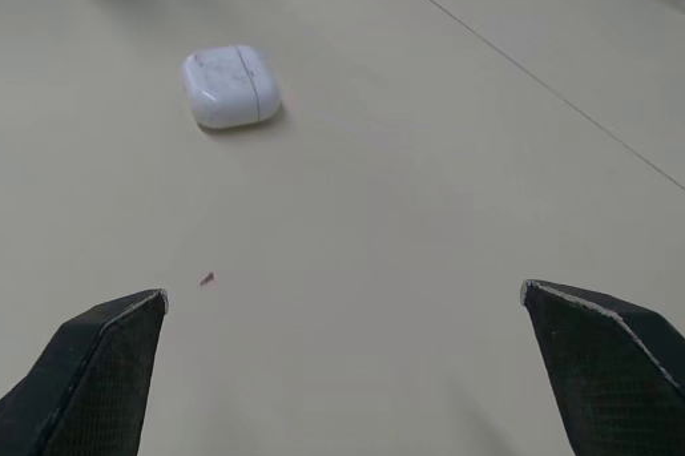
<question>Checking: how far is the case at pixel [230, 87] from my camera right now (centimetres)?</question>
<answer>24.5 centimetres, roughly.</answer>
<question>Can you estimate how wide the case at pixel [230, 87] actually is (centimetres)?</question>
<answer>Looks like 4.3 centimetres.</answer>
